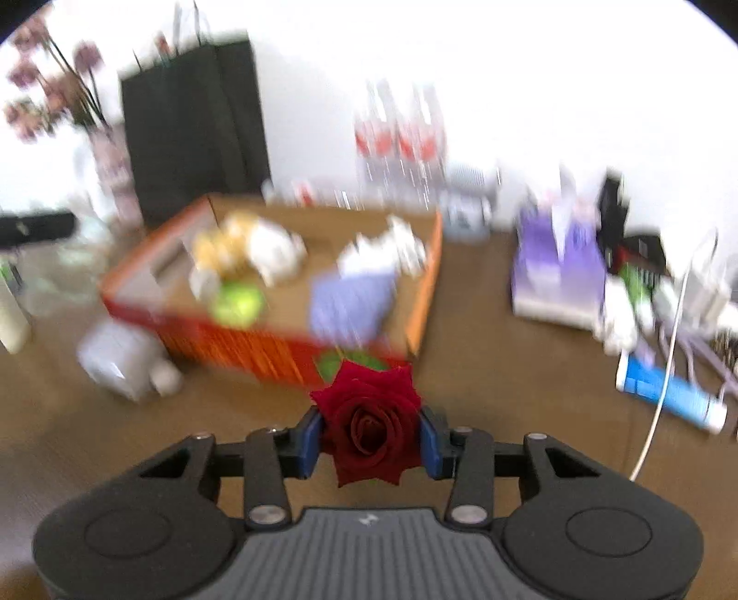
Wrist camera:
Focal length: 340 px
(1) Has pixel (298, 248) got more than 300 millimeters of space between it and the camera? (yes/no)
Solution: yes
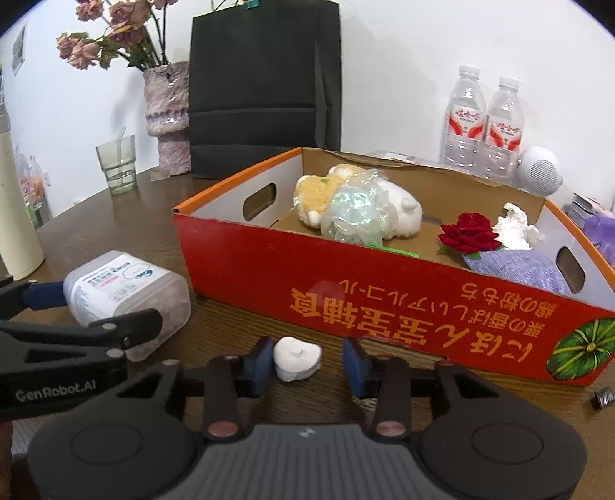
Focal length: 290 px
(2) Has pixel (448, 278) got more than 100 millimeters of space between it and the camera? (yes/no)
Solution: yes
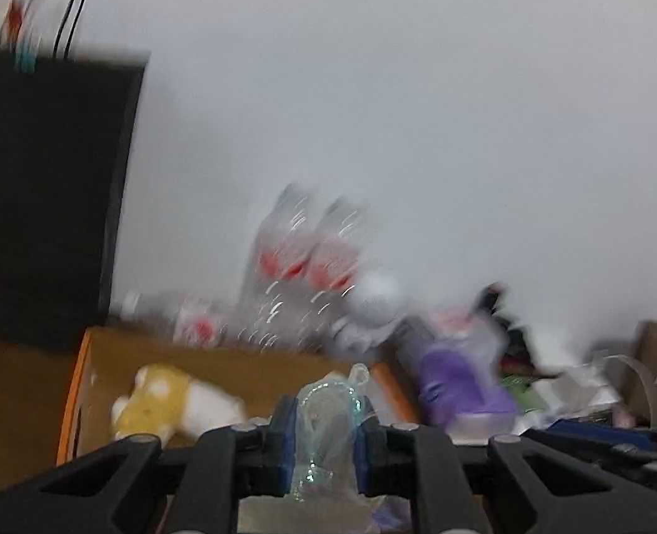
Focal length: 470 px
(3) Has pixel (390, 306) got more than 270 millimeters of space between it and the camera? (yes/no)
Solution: yes
